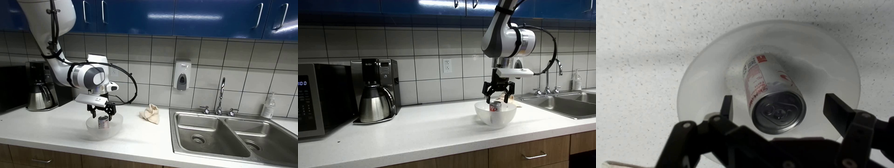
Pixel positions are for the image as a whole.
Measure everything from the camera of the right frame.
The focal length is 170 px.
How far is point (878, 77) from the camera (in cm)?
27.9
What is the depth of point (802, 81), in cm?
26.6
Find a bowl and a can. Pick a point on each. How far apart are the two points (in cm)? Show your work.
Bowl: pixel (703, 79), depth ≈ 19.6 cm
Can: pixel (768, 79), depth ≈ 17.4 cm
Difference across the image ≈ 7.2 cm
Depth difference = 19.6 − 17.4 = 2.2 cm
Total distance = √(difference across the image² + depth difference²) = √(7.2² + 2.2²) = 7.5 cm
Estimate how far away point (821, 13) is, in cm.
22.6
